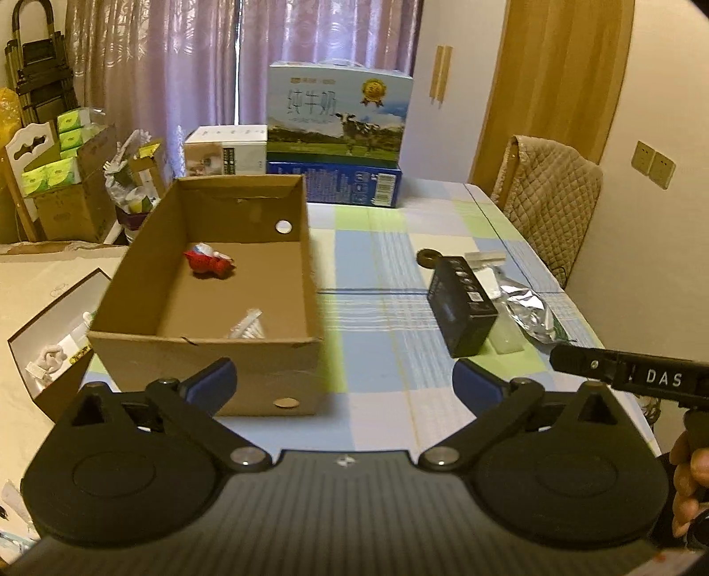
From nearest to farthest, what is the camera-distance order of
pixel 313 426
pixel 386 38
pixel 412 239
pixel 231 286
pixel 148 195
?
1. pixel 313 426
2. pixel 231 286
3. pixel 412 239
4. pixel 148 195
5. pixel 386 38

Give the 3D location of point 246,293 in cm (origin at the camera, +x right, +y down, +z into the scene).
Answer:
(-14.5, 2.0, 47.0)

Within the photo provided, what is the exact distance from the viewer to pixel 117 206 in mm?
1030

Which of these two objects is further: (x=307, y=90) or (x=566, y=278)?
(x=566, y=278)

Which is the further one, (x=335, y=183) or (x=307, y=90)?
(x=335, y=183)

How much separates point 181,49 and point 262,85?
480 millimetres

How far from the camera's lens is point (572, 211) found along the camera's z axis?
898mm

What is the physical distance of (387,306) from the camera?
48.7 cm

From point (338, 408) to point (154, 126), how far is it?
175.5cm

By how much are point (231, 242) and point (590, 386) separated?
1.852 ft

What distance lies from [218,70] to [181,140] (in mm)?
427

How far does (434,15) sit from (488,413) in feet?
5.007

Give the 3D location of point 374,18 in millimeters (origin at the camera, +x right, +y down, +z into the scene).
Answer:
(133, -1224, 1185)

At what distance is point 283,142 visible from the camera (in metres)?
0.612

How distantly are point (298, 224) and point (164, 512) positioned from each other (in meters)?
0.537

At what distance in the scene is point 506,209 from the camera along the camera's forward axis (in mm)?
880

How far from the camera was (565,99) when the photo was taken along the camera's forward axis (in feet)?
2.347

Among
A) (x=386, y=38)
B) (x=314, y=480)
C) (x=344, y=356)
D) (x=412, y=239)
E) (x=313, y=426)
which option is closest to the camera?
(x=314, y=480)

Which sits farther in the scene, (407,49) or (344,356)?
(407,49)

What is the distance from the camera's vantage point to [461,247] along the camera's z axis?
24.93 inches

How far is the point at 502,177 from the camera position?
0.861m

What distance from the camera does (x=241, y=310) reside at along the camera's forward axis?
445mm

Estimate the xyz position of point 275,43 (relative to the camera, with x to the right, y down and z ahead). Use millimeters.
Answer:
(-331, -1115, 1243)
